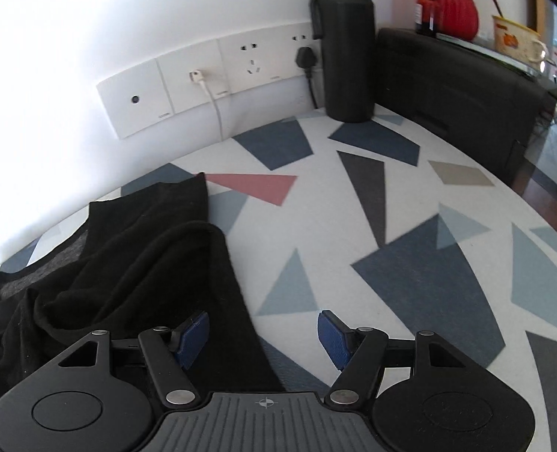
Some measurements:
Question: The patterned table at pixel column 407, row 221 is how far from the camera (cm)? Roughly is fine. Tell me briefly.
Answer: About 25 centimetres.

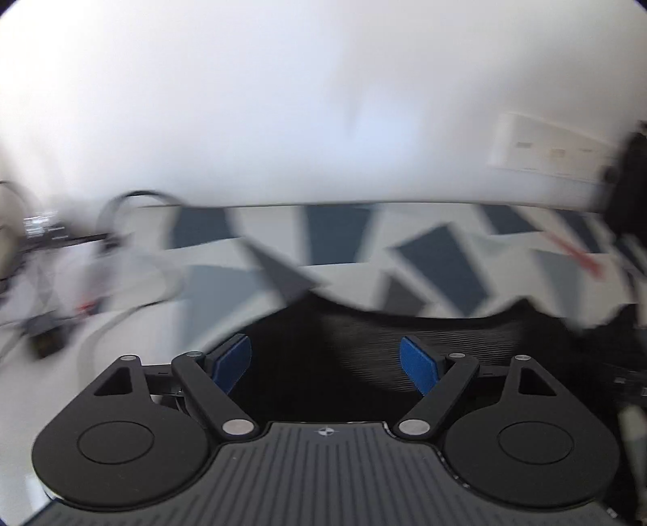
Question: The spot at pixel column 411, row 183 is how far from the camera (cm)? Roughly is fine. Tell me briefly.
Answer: About 40 centimetres.

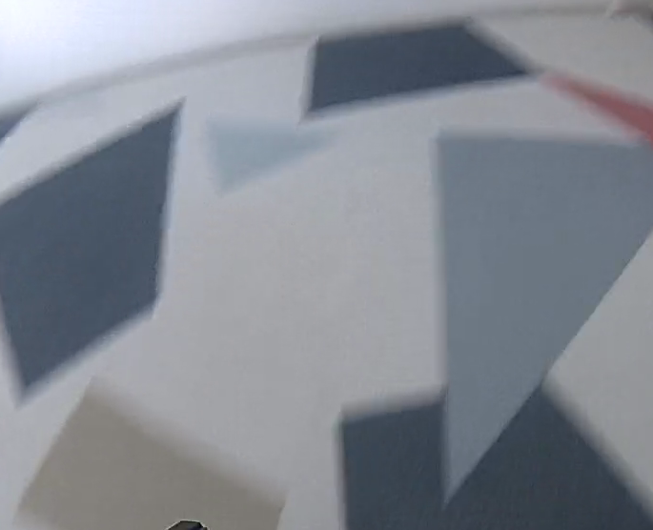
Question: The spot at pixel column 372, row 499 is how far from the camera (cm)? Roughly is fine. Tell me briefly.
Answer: About 18 centimetres.

